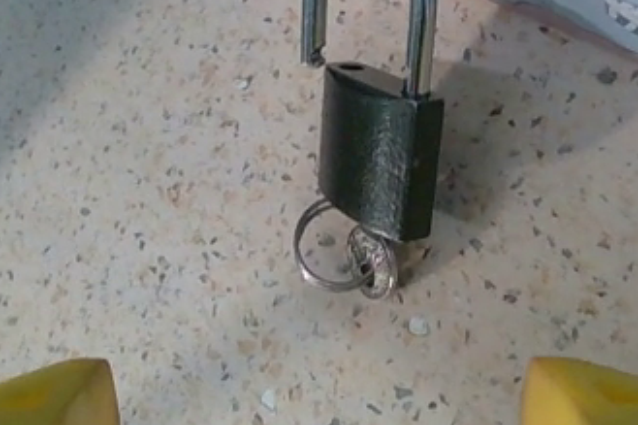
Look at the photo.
Input: Could you estimate how far the padlock @ (x=379, y=117) is from the fingertips of the gripper?
Output: 0.062 metres
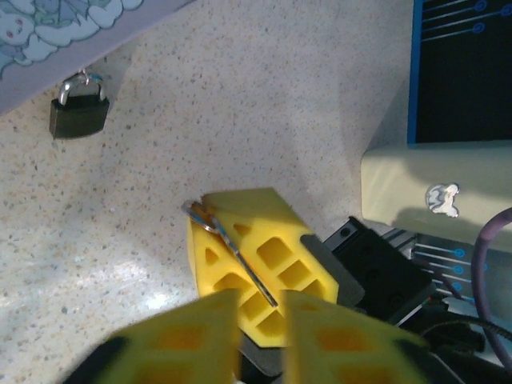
Input: Could you estimate how far the small dark padlock @ (x=77, y=116) is from the fingertips of the gripper?
Output: 0.163 metres
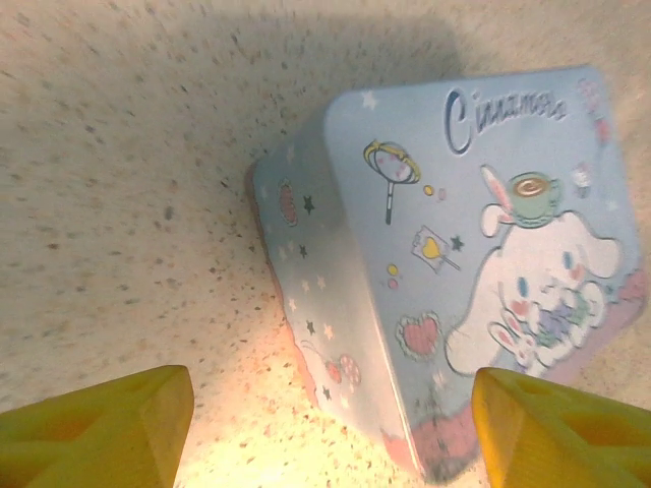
Input: Could you estimate how far the pale blue cartoon tin @ (x=449, y=223) is from the fingertips of the gripper?
Output: 0.071 metres
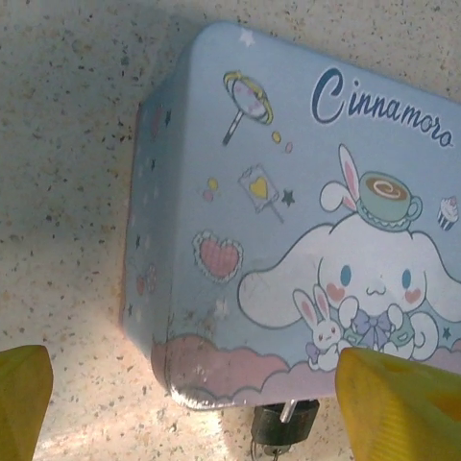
Input: Could you estimate how far the pale blue cartoon tin @ (x=312, y=206) is from the fingertips of the gripper?
Output: 0.076 metres
